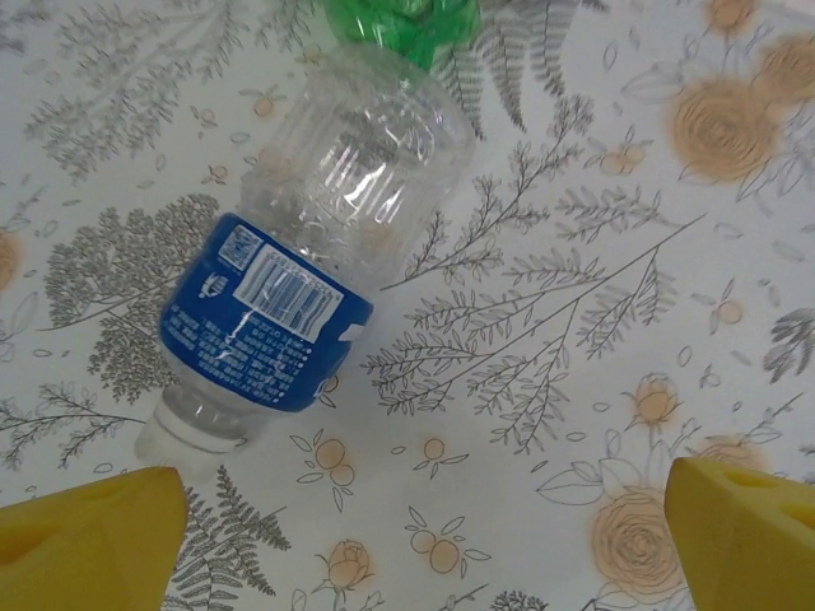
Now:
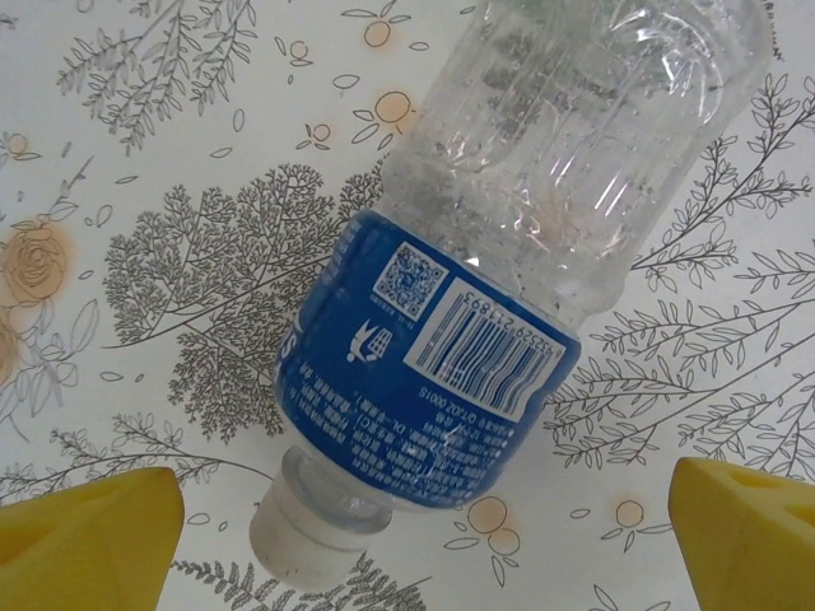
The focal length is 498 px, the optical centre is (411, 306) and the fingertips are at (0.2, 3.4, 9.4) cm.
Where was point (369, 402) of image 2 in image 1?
[211, 322]
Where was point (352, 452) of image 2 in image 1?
[198, 356]
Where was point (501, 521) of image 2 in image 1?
[341, 458]
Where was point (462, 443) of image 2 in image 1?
[272, 352]
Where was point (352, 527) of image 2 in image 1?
[212, 433]
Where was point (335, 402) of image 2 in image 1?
[190, 324]
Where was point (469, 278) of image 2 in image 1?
[273, 243]
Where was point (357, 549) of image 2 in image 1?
[215, 451]
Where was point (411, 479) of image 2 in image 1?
[237, 375]
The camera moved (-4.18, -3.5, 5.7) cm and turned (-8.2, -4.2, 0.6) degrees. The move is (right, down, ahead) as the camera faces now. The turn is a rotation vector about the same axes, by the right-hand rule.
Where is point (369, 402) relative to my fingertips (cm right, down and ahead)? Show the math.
In image 1: (211, 322)
Lens distortion: small
Without the rotation = (211, 322) rotated by (8.2, 4.2, -0.6) degrees = (251, 253)
Parallax in y = 253 - 402 = -149 px
Pixels from centre = 253 - 306 = -53 px
Depth = (focal length * move down - pixels from centre * move ahead) / parallax = (498 * (-3.5) - (-53) * 5.7) / (-149) = (-1743 - (-302.1)) / (-149) = -1440.9 / (-149) = 9.7 cm
Right of the camera = (x - centre x) * depth / focal length = (369 - 411) * 9.7 / 498 = -0.8 cm
Down from the camera = (y - centre y) * depth / focal length = (402 - 306) * 9.7 / 498 = 1.9 cm
From the fingertips = (right, down, depth) - fingertips = (-0.8, 1.9, 9.7) - (0.2, 3.4, 9.4) = (-1.0, -1.5, 0.3) cm
Between the fingers? maybe
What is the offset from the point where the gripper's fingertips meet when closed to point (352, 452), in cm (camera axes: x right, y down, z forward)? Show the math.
In image 1: (198, 356)
Lens distortion: small
Without the rotation = (198, 356) rotated by (8.2, 4.2, -0.6) degrees = (241, 286)
Parallax in y = 286 - 452 = -166 px
Pixels from centre = 286 - 306 = -20 px
Depth = (focal length * move down - pixels from centre * move ahead) / parallax = (498 * (-3.5) - (-20) * 5.7) / (-166) = (-1743 - (-114)) / (-166) = -1629 / (-166) = 9.8 cm
Right of the camera = (x - centre x) * depth / focal length = (352 - 411) * 9.8 / 498 = -1.2 cm
Down from the camera = (y - centre y) * depth / focal length = (452 - 306) * 9.8 / 498 = 2.9 cm
From the fingertips = (right, down, depth) - fingertips = (-1.2, 2.9, 9.8) - (0.2, 3.4, 9.4) = (-1.4, -0.5, 0.4) cm
Between the fingers? maybe
